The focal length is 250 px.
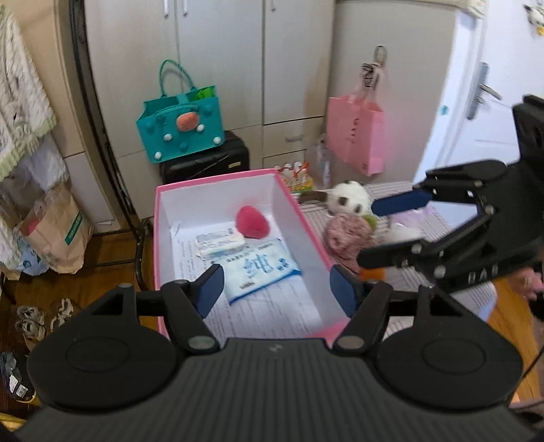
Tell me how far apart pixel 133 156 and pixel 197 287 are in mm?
1085

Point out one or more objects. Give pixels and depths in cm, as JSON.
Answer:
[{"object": "striped tablecloth", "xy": [442, 221], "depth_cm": 52.0}, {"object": "teal bag", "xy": [180, 129], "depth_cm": 78.8}, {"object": "small white tissue pack", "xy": [221, 240], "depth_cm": 42.0}, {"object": "white plush toy", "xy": [350, 197], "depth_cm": 46.8}, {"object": "open pink box", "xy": [156, 238], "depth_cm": 31.1}, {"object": "pink fluffy puff", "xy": [252, 221], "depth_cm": 44.0}]

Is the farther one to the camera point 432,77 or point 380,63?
point 380,63

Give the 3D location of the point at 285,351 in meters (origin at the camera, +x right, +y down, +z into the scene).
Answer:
(0.002, 0.034, 0.055)

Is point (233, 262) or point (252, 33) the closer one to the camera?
point (233, 262)

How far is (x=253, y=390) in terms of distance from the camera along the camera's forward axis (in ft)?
0.139

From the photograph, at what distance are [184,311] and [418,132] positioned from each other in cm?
88.3

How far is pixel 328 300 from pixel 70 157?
4.203ft

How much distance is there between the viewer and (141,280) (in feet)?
3.054

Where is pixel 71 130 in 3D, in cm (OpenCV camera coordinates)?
(-93.9, -36.7, 84.7)

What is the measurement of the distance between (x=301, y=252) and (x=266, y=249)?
6.9 centimetres

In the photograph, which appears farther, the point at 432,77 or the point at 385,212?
the point at 432,77

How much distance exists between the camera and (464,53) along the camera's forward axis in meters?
0.489

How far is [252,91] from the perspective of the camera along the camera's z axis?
3.389ft

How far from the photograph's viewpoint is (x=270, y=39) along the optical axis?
90.0cm

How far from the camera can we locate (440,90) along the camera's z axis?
58.7cm

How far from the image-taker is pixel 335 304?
294 millimetres

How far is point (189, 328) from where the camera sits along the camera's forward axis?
0.066 metres
